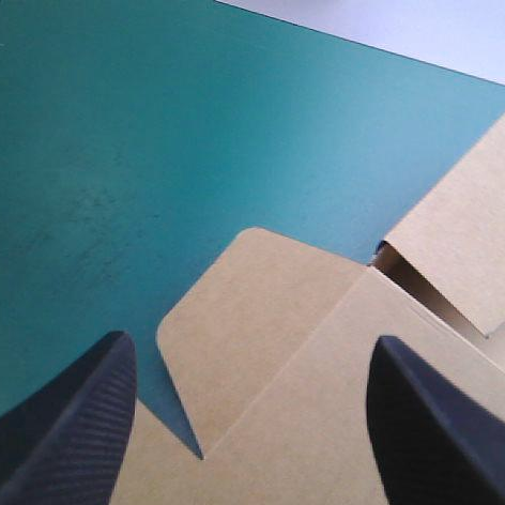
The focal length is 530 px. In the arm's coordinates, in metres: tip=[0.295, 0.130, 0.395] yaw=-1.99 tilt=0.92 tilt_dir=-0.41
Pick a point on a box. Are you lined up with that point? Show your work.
Box: pixel (334, 407)
Where the gripper would land if lowered vertically: (247, 497)
Error right in the image ≈ 0.057 m
Error up in the image ≈ 0.053 m
Image right, in the arm's axes = (cos(yaw), sin(yaw)) = (cos(-1.99), sin(-1.99)) = (-0.407, -0.913)
Image up, in the arm's axes = (-sin(yaw), cos(yaw)) = (0.913, -0.407)
Move = error right × image right + error up × image up = 0.057 × (-0.407, -0.913) + 0.053 × (0.913, -0.407) = (0.025, -0.074) m
Goal = tip + move = (0.295, 0.130) + (0.025, -0.074) = (0.320, 0.056) m
Length of the move = √(0.025² + (-0.074)²) = 0.078 m
Lined up (within 0.02 m)? 0.078 ≥ 0.02, so no
